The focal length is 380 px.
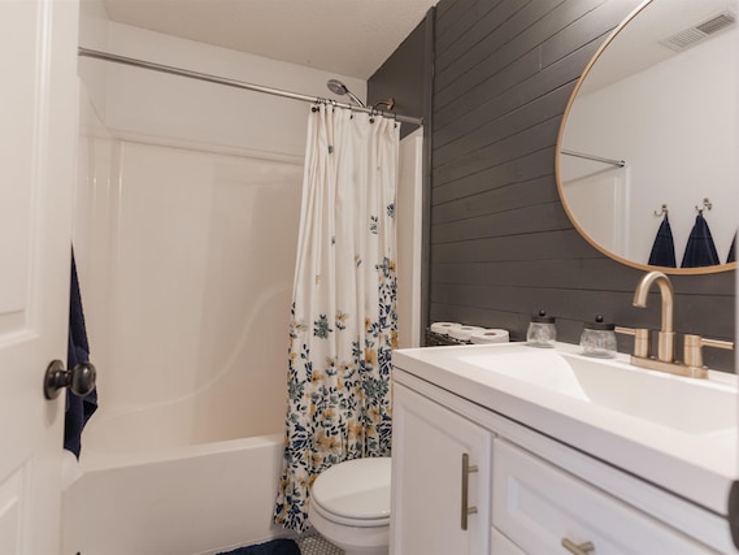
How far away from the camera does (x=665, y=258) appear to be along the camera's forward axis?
2.93ft

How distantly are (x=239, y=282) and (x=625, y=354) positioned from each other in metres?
1.91

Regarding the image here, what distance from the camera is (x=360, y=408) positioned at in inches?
67.7

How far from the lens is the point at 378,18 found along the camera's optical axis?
1.88 m

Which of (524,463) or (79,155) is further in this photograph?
(79,155)

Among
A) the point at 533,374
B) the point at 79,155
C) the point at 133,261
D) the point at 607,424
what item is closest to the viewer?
the point at 607,424

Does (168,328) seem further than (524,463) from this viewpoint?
Yes

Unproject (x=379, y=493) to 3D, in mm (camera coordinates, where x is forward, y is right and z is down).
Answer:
(1282, 33, 735)

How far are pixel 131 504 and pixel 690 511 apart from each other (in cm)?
157

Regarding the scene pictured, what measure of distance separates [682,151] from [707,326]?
15.5 inches

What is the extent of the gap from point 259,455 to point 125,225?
141 centimetres

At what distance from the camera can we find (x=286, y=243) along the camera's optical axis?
2.33 metres

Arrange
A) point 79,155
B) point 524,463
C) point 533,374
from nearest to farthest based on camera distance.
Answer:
point 524,463 → point 533,374 → point 79,155

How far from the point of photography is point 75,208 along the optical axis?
1.48m

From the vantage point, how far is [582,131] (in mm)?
1084

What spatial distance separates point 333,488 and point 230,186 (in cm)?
171

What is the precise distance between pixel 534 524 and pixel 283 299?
1.92m

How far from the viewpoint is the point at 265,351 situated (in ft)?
7.46

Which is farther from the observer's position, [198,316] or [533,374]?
[198,316]

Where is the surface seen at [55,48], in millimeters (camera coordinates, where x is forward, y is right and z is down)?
(586, -507, -368)

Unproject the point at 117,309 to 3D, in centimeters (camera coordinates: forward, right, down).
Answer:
(195, -135, 17)

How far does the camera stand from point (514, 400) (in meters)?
0.61

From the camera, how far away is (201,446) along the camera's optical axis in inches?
56.9
